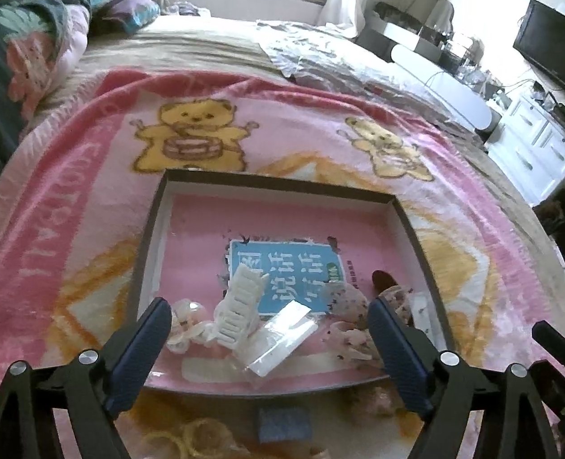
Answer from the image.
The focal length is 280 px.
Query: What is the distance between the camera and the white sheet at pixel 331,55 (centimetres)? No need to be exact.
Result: 96 centimetres
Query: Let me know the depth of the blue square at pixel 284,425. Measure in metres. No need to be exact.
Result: 0.17 metres
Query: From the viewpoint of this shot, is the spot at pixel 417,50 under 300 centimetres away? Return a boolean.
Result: True
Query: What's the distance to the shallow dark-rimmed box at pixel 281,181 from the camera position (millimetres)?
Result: 323 millimetres
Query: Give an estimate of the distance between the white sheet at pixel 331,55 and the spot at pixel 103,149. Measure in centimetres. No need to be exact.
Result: 98 centimetres
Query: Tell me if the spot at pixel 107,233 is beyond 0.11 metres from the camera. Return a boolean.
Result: True
